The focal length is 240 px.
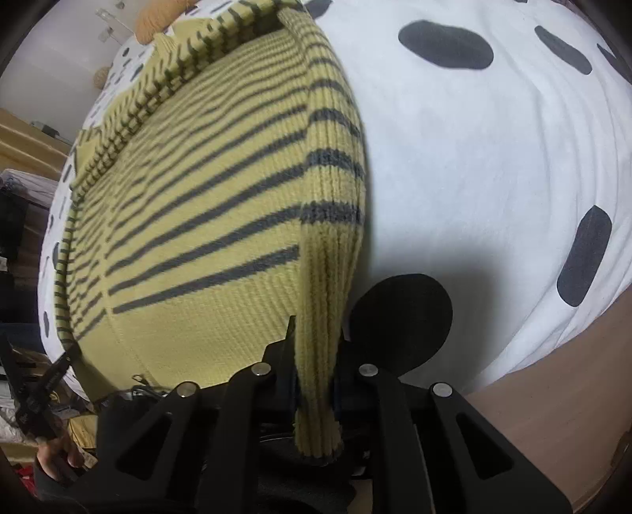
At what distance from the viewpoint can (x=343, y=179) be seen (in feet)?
0.282

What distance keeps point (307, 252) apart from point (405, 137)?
7.0 cm

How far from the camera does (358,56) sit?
0.101 metres

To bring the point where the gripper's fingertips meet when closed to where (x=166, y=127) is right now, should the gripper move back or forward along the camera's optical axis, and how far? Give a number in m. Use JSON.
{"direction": "forward", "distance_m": 0.037}

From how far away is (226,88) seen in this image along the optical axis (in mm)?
143

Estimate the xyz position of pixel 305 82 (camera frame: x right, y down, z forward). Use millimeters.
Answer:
(-5, -102, 111)

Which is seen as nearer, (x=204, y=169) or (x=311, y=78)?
(x=311, y=78)

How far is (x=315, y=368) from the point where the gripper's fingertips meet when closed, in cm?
5.1

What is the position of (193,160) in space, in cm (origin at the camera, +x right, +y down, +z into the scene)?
(-8.0, -6.6, 13.5)

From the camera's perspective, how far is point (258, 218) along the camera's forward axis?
111 millimetres

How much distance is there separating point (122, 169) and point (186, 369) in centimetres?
21.8

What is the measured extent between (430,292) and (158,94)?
304 millimetres

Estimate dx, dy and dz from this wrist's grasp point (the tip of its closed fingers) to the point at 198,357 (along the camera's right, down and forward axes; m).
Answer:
(-0.075, 0.024, 0.003)

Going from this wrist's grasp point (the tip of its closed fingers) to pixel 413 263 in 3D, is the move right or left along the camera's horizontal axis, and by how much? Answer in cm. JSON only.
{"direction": "right", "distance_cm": 4.0}

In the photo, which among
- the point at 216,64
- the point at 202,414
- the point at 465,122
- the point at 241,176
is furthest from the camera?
the point at 216,64

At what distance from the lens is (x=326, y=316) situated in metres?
0.082

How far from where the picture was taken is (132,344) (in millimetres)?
153

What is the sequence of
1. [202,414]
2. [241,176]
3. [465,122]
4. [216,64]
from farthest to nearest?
[216,64] > [241,176] > [465,122] > [202,414]

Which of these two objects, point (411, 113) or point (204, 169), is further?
point (204, 169)

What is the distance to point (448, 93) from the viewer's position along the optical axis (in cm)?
8.4

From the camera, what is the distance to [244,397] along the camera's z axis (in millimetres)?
62

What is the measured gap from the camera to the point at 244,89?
13.4cm

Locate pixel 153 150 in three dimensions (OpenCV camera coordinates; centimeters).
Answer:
(-14.4, -9.9, 16.5)

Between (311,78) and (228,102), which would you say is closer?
(311,78)

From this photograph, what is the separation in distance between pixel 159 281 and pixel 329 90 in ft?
0.486

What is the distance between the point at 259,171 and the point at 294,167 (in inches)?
0.77

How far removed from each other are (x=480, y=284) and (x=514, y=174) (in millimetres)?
55
